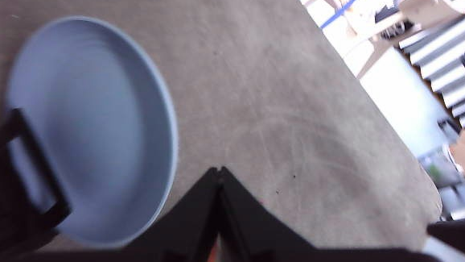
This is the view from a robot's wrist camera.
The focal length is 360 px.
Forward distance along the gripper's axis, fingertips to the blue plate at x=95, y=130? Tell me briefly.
Approx. 21.4 cm.
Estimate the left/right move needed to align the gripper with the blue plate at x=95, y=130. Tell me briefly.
Maybe 11.8 cm to the left.
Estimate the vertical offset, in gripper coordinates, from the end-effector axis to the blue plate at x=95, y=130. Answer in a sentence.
It's 7.3 cm down.
